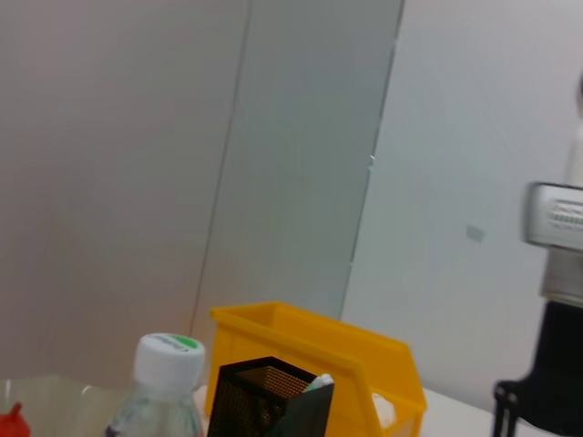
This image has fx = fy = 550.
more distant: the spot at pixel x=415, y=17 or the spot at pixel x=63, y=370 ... spot at pixel x=415, y=17
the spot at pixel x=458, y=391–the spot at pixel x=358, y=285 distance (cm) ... 24.0
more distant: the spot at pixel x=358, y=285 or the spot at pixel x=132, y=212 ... spot at pixel x=358, y=285
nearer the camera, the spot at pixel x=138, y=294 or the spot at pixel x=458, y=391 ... spot at pixel x=138, y=294
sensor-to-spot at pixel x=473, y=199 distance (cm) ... 91.7
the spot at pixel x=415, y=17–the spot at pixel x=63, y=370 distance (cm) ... 79.6
